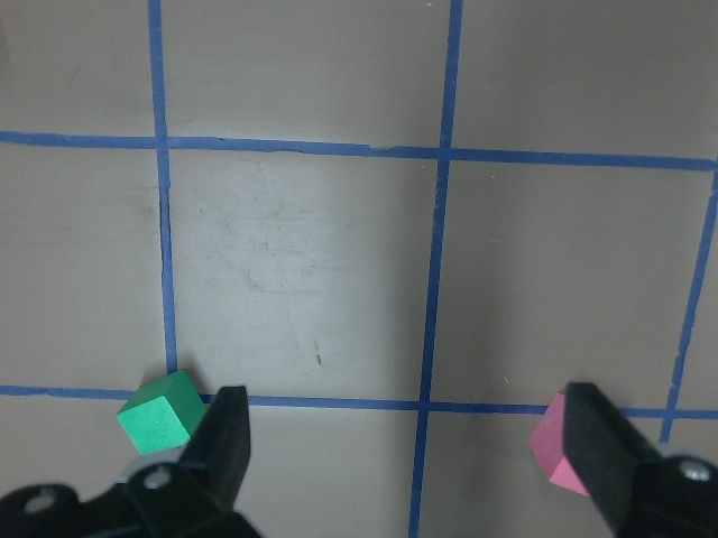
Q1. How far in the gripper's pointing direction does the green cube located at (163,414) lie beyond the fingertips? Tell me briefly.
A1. Approximately 26.0 cm.

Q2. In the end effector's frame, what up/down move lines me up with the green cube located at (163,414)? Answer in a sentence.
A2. You'd move 14.4 cm down.

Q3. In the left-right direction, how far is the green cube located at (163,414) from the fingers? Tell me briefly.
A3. 19.2 cm left or so.

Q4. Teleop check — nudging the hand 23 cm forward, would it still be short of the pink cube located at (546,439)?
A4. Yes

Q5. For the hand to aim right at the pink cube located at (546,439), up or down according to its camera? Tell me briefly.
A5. Direction: down.

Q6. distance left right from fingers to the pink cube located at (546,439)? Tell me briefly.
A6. About 14.9 cm right, I think.

